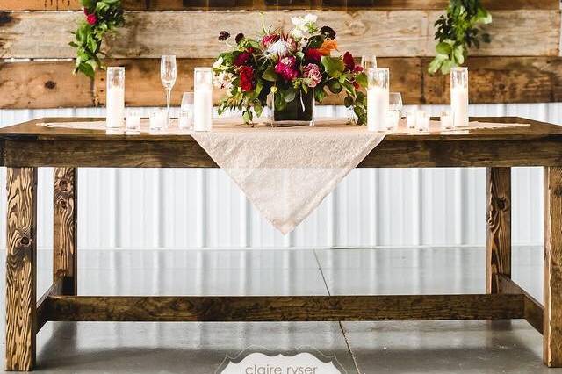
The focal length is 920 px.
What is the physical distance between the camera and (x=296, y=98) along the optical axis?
3301mm

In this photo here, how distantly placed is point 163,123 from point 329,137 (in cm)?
60

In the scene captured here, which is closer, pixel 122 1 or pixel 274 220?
pixel 274 220

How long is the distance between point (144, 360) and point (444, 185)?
2.66 metres

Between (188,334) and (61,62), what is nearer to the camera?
(188,334)

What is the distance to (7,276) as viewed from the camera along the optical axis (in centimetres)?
287

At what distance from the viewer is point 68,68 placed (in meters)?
5.03

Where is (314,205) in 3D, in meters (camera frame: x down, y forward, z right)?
(0.06, 2.83, 0.10)

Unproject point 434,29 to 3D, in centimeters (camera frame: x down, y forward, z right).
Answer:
(-87, 506, 84)

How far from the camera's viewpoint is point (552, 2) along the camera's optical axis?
5.10m

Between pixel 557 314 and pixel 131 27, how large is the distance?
297 centimetres

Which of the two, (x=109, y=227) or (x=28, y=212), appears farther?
(x=109, y=227)

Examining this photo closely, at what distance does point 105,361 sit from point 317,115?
248cm

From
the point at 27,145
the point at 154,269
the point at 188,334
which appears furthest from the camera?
the point at 154,269

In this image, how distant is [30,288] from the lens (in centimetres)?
286

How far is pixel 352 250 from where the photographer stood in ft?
16.8

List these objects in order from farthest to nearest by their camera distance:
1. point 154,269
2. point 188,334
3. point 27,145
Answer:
point 154,269 > point 188,334 > point 27,145

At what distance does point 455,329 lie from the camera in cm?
338

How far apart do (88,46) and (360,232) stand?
1.81 m

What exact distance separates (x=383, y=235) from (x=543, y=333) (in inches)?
89.4

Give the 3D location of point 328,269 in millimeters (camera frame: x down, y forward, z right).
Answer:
(415, 4590, 239)

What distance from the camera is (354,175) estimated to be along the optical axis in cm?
515

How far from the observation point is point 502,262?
142 inches
